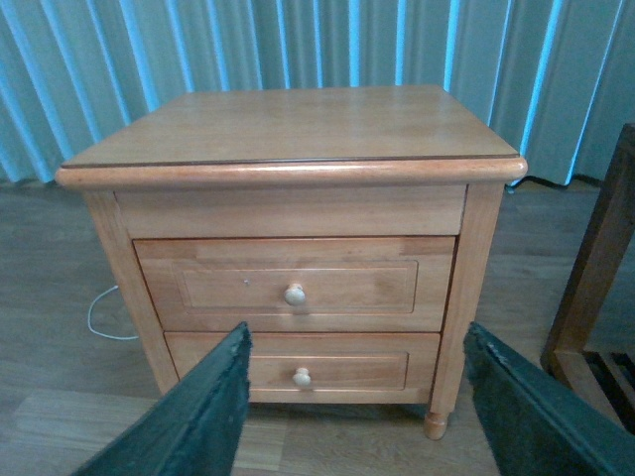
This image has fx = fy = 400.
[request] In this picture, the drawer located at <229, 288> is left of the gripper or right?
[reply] left
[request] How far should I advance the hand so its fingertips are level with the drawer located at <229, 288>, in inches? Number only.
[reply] 12.5
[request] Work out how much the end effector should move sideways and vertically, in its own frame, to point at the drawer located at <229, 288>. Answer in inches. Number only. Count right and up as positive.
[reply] (-4.6, -8.7)
